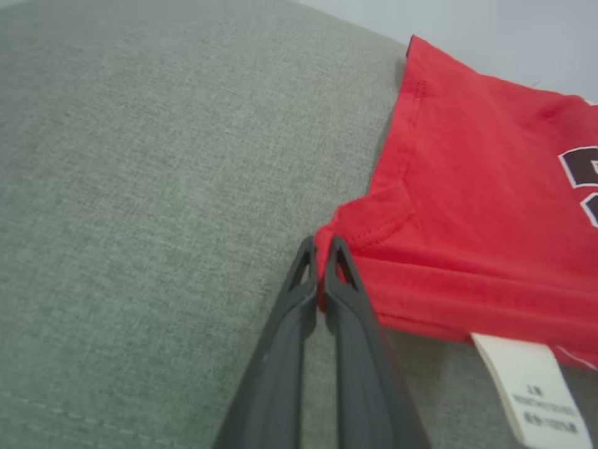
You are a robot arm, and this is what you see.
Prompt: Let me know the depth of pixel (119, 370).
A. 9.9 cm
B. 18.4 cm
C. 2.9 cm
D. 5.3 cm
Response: A. 9.9 cm

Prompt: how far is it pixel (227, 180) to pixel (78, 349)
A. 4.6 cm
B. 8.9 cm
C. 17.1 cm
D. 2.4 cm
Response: B. 8.9 cm

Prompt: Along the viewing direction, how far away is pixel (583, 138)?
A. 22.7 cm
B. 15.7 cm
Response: A. 22.7 cm

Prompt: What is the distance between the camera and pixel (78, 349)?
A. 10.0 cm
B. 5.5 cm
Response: A. 10.0 cm

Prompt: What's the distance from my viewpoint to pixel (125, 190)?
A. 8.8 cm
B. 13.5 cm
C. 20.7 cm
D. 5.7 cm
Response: B. 13.5 cm

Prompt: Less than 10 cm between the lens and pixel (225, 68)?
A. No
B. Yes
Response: A. No

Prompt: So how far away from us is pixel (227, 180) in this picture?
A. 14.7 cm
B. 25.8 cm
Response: A. 14.7 cm

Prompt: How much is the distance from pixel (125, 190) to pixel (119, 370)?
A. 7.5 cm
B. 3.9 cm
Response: A. 7.5 cm

